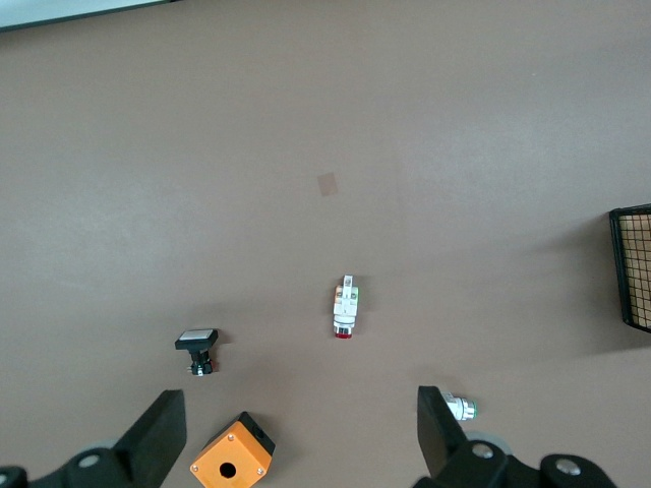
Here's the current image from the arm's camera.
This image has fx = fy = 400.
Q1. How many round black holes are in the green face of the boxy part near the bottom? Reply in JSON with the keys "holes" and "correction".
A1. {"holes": 1, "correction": "The face is orange, not green."}

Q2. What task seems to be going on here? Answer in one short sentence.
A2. A gripper seems to be about to pick up small parts scattered on a flat surface.

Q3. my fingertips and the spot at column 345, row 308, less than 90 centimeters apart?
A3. Yes.

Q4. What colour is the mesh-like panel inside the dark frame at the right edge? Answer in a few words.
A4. Tan or beige

